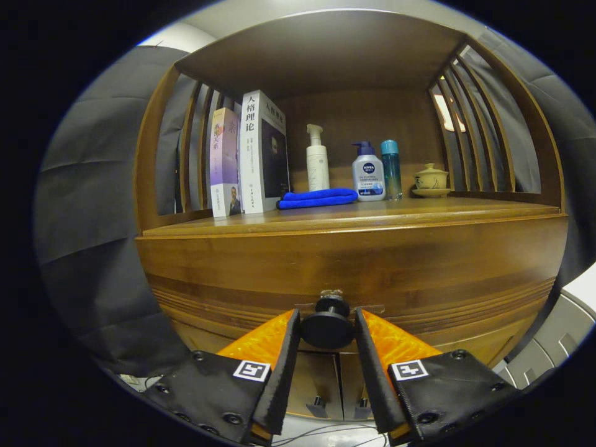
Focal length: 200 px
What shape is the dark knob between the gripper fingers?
Round
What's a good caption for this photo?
Gripper at a wooden cabinet's knob
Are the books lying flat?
No, they're upright
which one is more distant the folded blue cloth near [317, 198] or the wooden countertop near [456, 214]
the folded blue cloth
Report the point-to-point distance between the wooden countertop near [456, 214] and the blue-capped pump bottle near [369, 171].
0.259m
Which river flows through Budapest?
The Danube
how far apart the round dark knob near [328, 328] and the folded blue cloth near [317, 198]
0.260m
